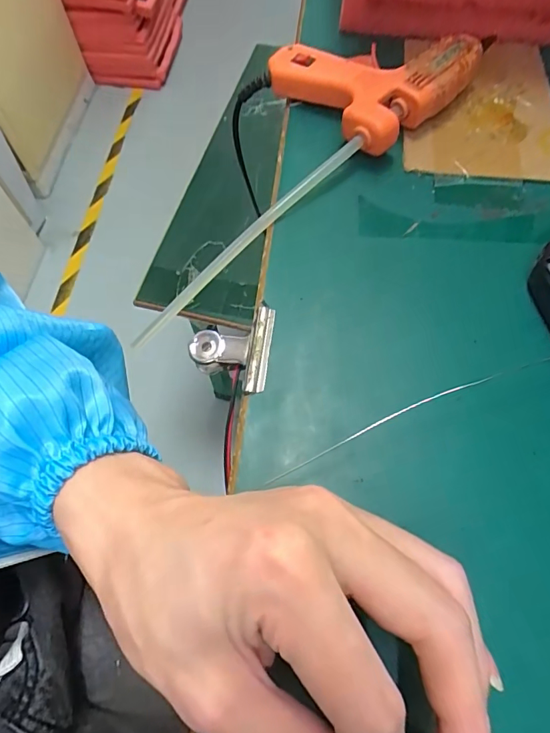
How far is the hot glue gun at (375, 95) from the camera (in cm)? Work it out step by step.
Endpoints: (268, 68), (482, 56)
True span: about 14.8 cm
Span in pixels = sqrt((482 - 268)^2 + (68 - 56)^2) = 214 px
Focal length: about 460 px
Distance from the camera = focal length * true span / span in pixels = 460 * 14.8 / 214 = 31.8 cm
